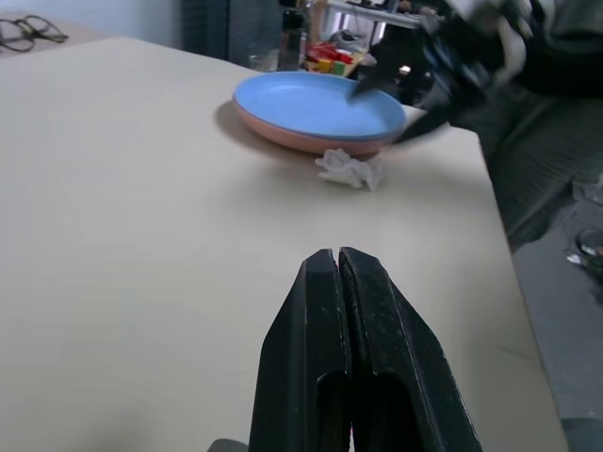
- What's the camera depth reading for pixel (384, 215)?
[1] 0.645 metres
[2] 0.301 metres
- [2] 0.301 metres
- How far is pixel (443, 53) from where the picture was taken?
[1] 0.170 metres
[2] 0.279 metres
- [2] 0.279 metres
- From the camera, how far is pixel (454, 235)?
[1] 0.296 metres
[2] 0.068 metres
[3] 0.618 metres
[4] 0.142 metres
- [1] 0.296 metres
- Measure the straight-line distance from pixel (443, 53) to pixel (285, 58).
[1] 3.969 metres
[2] 0.849 metres
[3] 1.836 metres
[4] 8.581 metres
- [2] 0.849 metres
- I'm trying to figure out if pixel (285, 58) or pixel (336, 52) is closer to the camera. Which?
[1] pixel (285, 58)
[2] pixel (336, 52)
- [1] pixel (285, 58)
- Guess how far pixel (552, 126) is from the lens.
[1] 0.375 metres
[2] 0.791 metres
- [2] 0.791 metres
- Say how far pixel (454, 235) is from pixel (336, 52).
[1] 1.166 metres
[2] 3.045 metres
[3] 1.884 metres
[4] 4.921 metres
- [1] 1.166 metres
